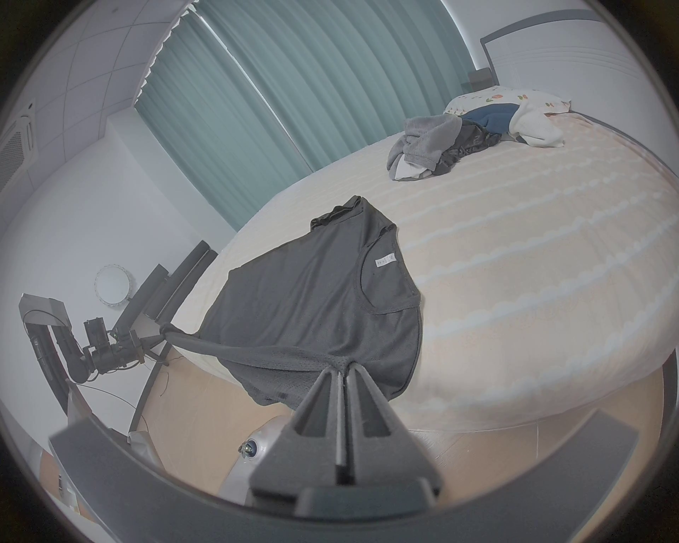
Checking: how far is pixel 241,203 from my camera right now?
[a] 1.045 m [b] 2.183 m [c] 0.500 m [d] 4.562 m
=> b
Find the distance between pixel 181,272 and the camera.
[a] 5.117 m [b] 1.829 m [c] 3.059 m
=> b
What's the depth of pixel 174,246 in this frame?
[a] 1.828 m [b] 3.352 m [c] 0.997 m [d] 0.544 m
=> a
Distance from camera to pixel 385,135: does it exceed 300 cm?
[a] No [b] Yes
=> a
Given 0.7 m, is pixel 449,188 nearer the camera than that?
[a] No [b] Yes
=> b
